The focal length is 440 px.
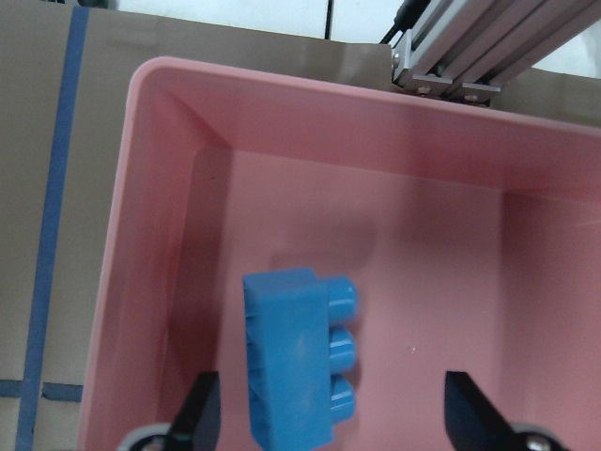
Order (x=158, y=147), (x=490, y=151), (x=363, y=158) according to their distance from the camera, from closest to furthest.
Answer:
1. (x=158, y=147)
2. (x=490, y=151)
3. (x=363, y=158)

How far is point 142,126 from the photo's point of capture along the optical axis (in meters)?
0.18

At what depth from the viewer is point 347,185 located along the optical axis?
28.2 centimetres

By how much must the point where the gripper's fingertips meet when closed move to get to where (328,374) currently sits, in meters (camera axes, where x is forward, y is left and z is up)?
(0.074, -0.001, -0.021)

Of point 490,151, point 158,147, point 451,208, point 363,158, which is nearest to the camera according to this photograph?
point 158,147

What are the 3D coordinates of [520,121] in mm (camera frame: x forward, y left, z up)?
(190, -95, 46)

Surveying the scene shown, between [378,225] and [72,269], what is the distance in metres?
0.19

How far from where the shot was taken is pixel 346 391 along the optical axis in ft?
0.78

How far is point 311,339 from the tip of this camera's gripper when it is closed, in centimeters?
7.1

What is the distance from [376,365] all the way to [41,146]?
250mm

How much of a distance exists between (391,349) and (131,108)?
0.20 metres

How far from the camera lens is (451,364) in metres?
0.28

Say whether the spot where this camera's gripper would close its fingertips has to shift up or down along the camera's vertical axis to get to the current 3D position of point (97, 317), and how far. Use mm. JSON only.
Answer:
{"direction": "up", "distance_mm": 23}

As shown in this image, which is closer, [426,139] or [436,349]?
[426,139]

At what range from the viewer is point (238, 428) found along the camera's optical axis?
267 millimetres

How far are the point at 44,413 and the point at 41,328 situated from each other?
2.02 inches

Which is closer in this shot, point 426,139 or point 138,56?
point 426,139

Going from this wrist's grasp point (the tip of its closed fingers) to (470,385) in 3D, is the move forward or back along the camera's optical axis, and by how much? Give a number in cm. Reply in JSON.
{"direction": "back", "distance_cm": 1.9}

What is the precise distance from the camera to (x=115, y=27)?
0.914ft

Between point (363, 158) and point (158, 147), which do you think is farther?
point (363, 158)

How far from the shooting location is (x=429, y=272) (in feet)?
0.93

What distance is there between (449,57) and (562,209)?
13.5 centimetres

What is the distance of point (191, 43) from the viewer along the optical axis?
28.2cm

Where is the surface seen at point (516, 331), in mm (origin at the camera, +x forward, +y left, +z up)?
(287, -140, -68)

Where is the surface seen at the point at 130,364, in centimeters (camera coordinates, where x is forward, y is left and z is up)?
(20.4, 8.1, -6.4)

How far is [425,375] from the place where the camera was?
280 mm

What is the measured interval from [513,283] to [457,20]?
0.562 feet
